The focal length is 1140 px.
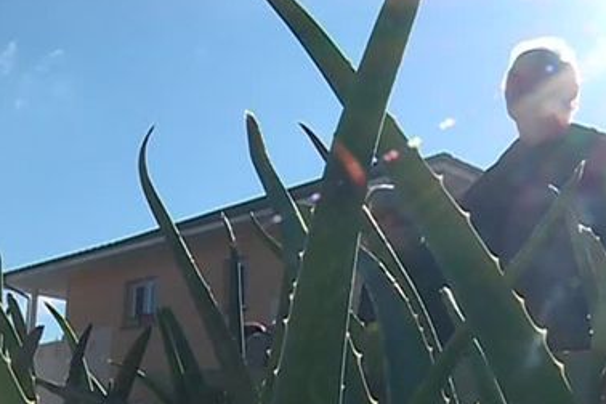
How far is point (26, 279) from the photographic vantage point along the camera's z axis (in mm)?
18963

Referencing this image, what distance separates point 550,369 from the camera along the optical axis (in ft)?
1.22

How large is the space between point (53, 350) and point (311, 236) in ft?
29.9

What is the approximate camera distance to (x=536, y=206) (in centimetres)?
182

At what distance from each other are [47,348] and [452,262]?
9480mm

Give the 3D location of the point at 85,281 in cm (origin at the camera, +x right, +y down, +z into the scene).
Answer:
(-346, 126, 1793)

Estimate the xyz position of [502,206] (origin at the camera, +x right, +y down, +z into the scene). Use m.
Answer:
(0.33, 0.01, 1.91)

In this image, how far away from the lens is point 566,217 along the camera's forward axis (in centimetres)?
58

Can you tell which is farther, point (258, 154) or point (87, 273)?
point (87, 273)

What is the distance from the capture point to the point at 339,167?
0.29m

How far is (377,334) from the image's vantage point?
0.56m

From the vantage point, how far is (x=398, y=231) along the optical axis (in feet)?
4.66

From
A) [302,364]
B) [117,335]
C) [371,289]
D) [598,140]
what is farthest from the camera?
[117,335]

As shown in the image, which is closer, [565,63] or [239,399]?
[239,399]

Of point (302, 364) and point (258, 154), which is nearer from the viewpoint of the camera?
point (302, 364)

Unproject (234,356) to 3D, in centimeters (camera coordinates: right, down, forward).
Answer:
(-3, 7, 55)

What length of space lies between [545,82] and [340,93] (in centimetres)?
180

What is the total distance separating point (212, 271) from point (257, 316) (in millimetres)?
3284

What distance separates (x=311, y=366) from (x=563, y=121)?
189 cm

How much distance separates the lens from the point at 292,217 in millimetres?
543

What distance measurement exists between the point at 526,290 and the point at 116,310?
15.9 m

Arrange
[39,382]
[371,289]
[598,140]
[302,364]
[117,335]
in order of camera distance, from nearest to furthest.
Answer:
[302,364]
[371,289]
[39,382]
[598,140]
[117,335]

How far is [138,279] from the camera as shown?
16.9 meters
